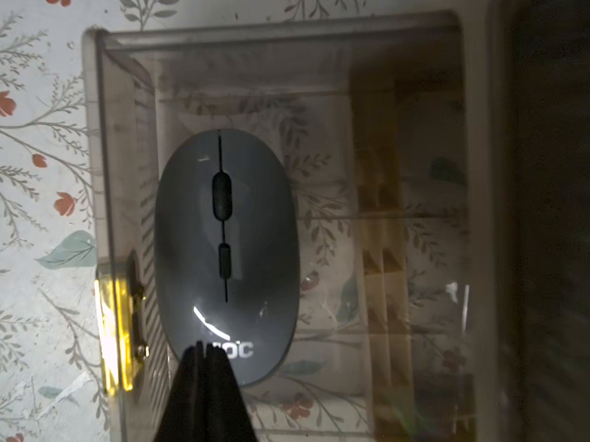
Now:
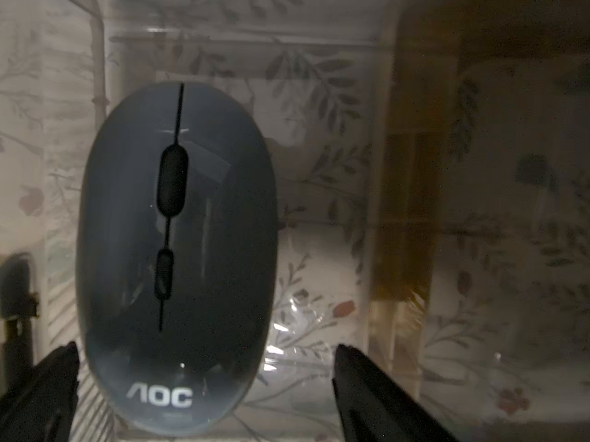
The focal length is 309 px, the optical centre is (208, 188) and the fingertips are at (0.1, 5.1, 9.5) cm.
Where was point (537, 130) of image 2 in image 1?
[444, 140]
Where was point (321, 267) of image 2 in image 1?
[316, 251]
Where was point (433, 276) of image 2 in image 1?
[404, 253]
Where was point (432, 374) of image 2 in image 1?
[418, 328]
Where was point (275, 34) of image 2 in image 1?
[252, 89]
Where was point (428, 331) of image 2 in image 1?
[407, 296]
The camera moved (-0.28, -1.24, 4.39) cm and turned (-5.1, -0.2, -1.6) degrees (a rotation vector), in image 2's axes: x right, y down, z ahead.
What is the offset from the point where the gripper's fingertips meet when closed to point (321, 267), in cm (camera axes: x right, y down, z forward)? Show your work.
Same point in image 1: (316, 251)
Lens distortion: small
Without the rotation = (316, 251) rotated by (5.1, 0.2, 1.6) degrees = (314, 226)
Disparity in y = 226 - 267 = -41 px
Pixels from centre = 226 - 188 = 38 px
Depth = (focal length * move down - pixels from centre * move ahead) / disparity = (309 * (-1.24) - 38 * 4.39) / (-41) = (-383.16 - 166.82) / (-41) = -549.98 / (-41) = 13.4 cm
Right of the camera: about 4.9 cm
Down from the camera: about 3.2 cm
From the fingertips = (right, down, depth) - fingertips = (4.9, 3.2, 13.4) - (0.1, 5.1, 9.5) = (4.8, -1.9, 3.9) cm
Between the fingers? no
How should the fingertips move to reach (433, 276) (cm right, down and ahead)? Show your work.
Same point in image 1: (404, 253)
Lens distortion: small
Without the rotation = (404, 253) rotated by (5.1, 0.2, 1.6) degrees = (401, 230)
Disparity in y = 230 - 276 = -46 px
Pixels from centre = 230 - 188 = 42 px
Depth = (focal length * move down - pixels from centre * move ahead) / disparity = (309 * (-1.24) - 42 * 4.39) / (-46) = (-383.16 - 184.38) / (-46) = -567.54 / (-46) = 12.3 cm
Right of the camera: about 9.0 cm
Down from the camera: about 3.3 cm
From the fingertips = (right, down, depth) - fingertips = (9.0, 3.3, 12.3) - (0.1, 5.1, 9.5) = (8.9, -1.8, 2.8) cm
Between the fingers? no
